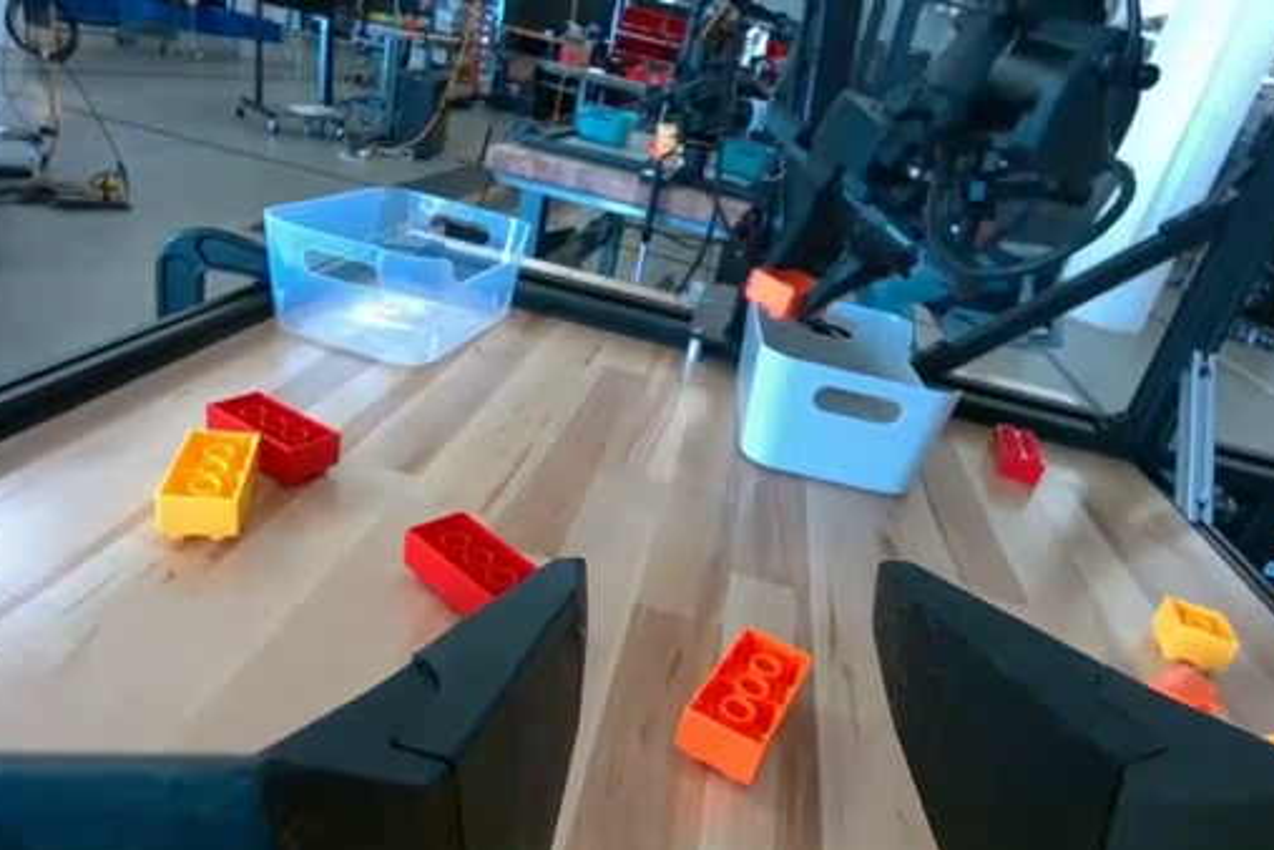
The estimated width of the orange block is 0.033 m.
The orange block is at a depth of 0.313 m.
